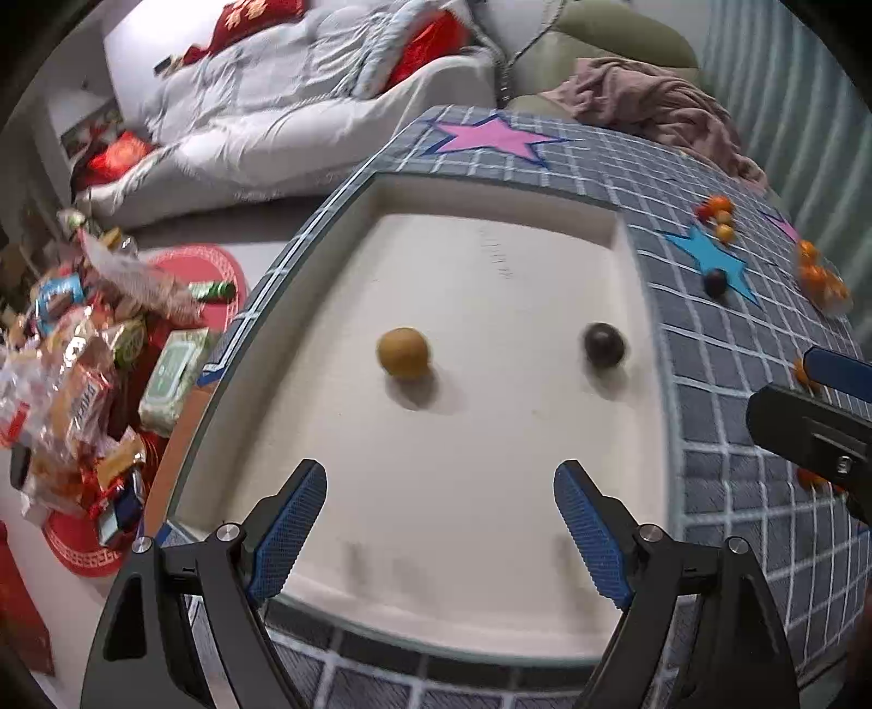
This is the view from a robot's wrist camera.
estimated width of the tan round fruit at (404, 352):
1.0 inches
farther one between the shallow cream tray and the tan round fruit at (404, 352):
the shallow cream tray
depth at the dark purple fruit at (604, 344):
6.2 inches
